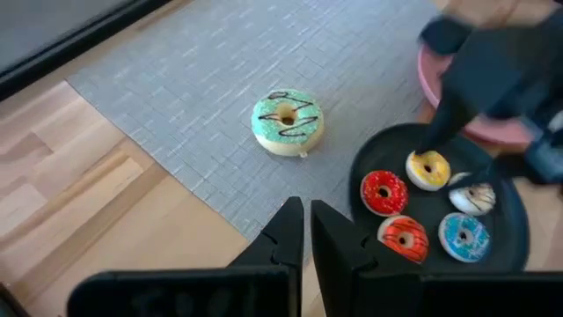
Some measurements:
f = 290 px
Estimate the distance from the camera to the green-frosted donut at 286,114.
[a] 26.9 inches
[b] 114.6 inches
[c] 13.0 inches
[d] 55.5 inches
[c]
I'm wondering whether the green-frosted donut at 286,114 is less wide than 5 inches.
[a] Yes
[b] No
[a]
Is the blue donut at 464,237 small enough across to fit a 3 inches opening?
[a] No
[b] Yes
[b]
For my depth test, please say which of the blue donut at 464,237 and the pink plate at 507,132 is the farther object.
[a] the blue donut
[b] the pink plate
[b]
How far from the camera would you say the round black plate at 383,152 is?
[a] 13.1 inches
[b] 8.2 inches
[a]
